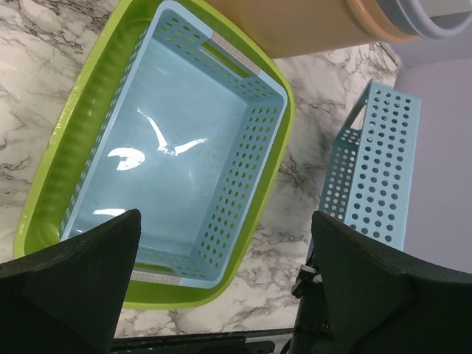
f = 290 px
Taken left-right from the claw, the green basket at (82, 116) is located 17.7 cm to the left.
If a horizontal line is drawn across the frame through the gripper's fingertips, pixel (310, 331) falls below it.
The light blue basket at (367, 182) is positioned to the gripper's right.
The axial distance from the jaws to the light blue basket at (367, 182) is 15.1 cm.
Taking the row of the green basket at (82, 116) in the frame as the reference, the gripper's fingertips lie below it.
